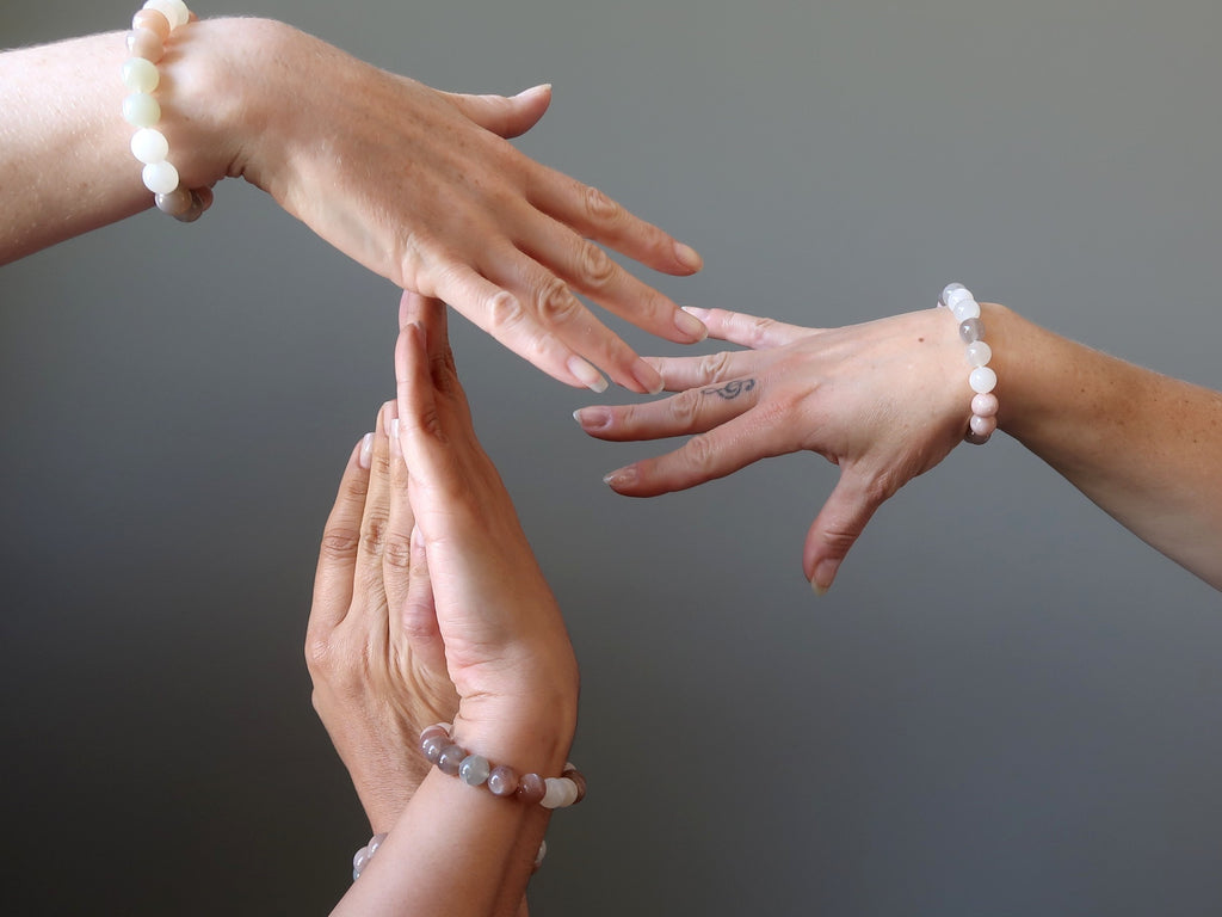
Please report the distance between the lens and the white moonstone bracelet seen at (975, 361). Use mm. ~645 millimeters
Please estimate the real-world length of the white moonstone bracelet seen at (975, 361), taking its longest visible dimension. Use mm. ~64 millimeters
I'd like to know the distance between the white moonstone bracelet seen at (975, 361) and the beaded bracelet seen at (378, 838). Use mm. ~296 millimeters
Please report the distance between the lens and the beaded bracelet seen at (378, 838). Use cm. ~57.5 centimeters
